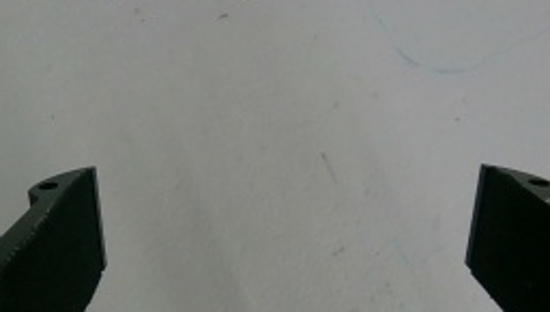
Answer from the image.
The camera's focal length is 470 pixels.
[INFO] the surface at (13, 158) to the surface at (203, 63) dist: 10 centimeters
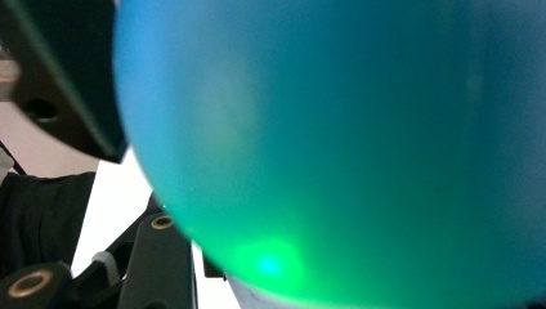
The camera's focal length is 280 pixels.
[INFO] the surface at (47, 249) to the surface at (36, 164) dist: 96 centimeters
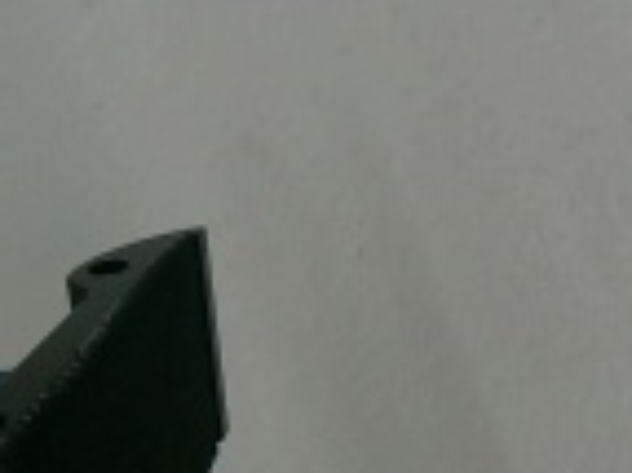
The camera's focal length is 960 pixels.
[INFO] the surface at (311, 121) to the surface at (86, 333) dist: 14 centimeters
